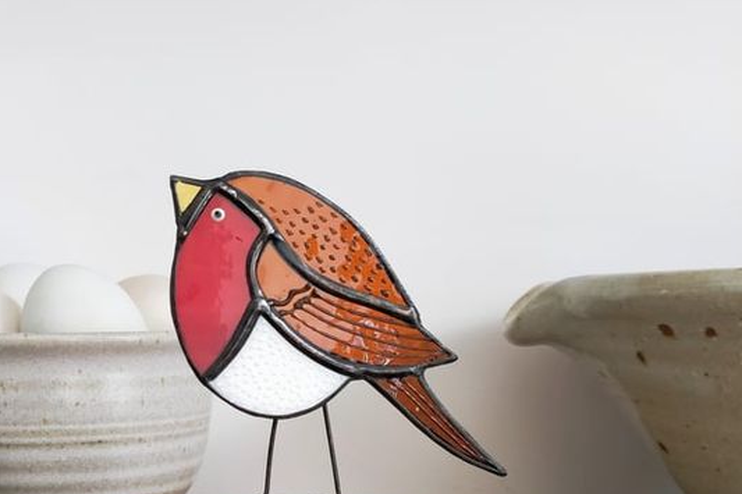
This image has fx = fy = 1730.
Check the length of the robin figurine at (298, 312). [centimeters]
I'd put the robin figurine at (298, 312) at 15.2cm.

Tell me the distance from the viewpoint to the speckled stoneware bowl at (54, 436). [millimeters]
It's about 676mm away.

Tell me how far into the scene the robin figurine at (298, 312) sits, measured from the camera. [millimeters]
It's 593mm away.

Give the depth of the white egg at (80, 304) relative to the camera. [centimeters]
The depth is 67.9cm.

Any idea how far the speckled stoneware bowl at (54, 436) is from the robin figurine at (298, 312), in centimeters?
Somewhere around 13.2cm.

